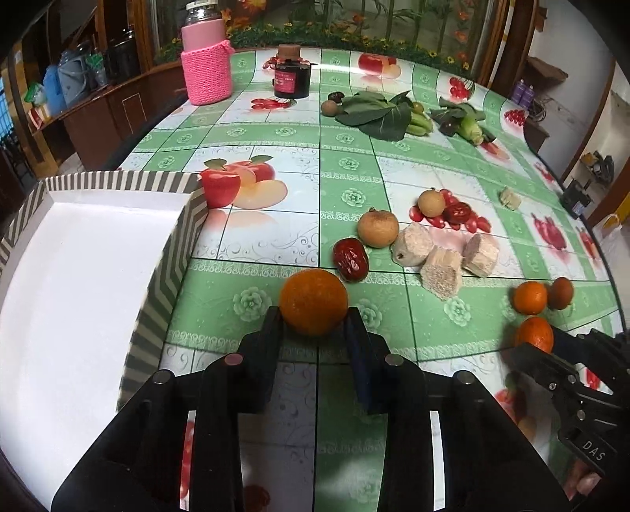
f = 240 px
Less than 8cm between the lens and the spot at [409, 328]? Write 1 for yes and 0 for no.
0
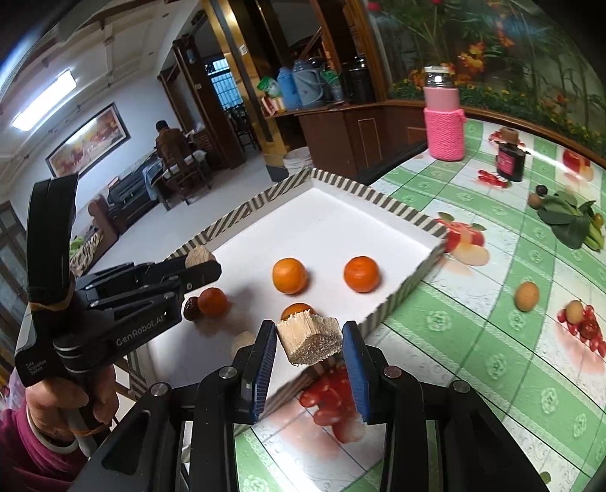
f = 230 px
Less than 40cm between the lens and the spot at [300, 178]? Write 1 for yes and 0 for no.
1
